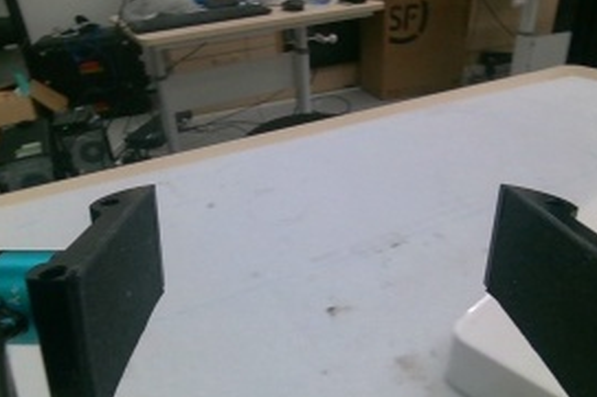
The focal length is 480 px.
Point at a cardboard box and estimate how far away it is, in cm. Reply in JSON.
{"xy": [413, 36], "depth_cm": 259.8}
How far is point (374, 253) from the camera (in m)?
0.31
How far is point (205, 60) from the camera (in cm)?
238.7
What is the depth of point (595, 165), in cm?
39.7
